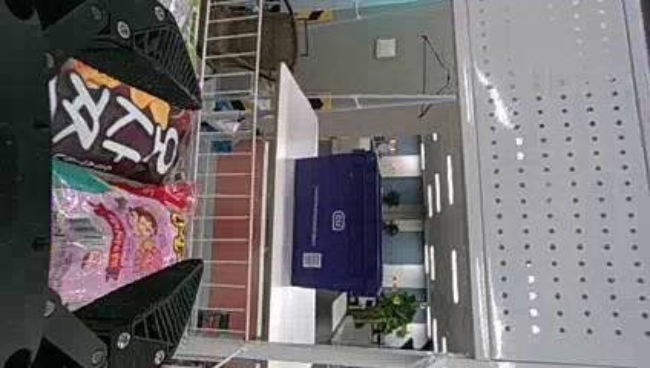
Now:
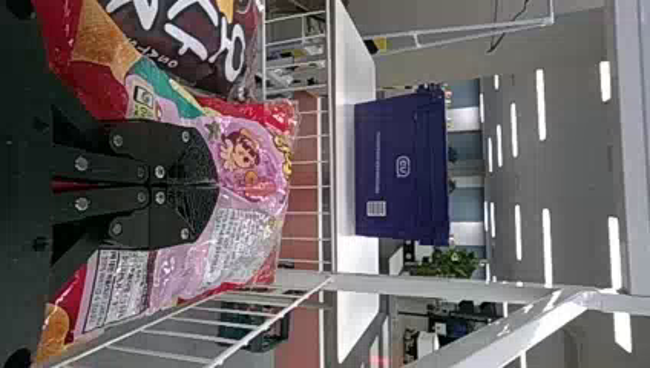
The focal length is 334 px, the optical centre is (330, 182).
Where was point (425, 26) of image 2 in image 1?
[366, 88]
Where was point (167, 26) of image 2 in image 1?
[106, 143]
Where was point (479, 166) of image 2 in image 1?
[420, 211]
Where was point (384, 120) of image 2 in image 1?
[321, 176]
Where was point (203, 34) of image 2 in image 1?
[138, 143]
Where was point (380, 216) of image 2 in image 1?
[316, 268]
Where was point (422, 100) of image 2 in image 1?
[357, 160]
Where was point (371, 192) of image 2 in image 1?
[308, 244]
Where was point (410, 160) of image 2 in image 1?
[345, 215]
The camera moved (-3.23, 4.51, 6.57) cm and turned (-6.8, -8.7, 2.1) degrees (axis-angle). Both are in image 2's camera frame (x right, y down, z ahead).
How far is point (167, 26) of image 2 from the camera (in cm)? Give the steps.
Match in image 1: (106, 143)
Lens distortion: small
Corrected for the turn = (106, 143) rotated by (6.8, 8.7, -2.1) degrees = (168, 114)
Shift in y = 114 - 26 = 88 px
Pixels from centre = 114 - 182 = -68 px
Depth = (focal length × move down - pixels from centre × move ahead) / shift = (334 × 4.51 - (-68) × 6.57) / 88 = (1506.34 - (-446.76)) / 88 = 1953.1 / 88 = 22.2 cm
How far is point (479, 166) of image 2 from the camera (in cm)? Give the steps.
Match in image 1: (420, 211)
Lens distortion: small
Corrected for the turn = (420, 211) rotated by (6.8, 8.7, -2.1) degrees = (477, 167)
Shift in x = 477 - 479 = -2 px, too small to triangulate
Estimated depth ≈ 898.6 cm
